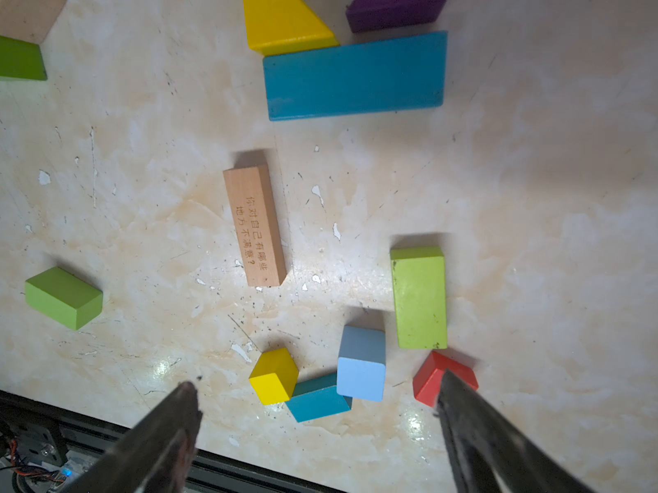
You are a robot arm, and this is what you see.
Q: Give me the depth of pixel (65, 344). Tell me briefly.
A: The distance between the lens and pixel (65, 344) is 0.279 meters.
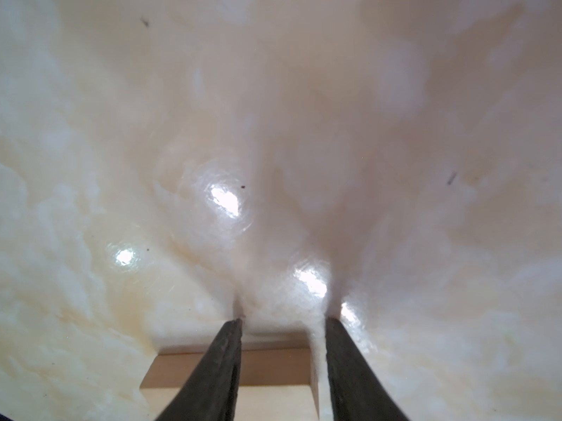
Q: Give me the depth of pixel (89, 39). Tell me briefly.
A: The distance between the lens and pixel (89, 39) is 0.061 meters.
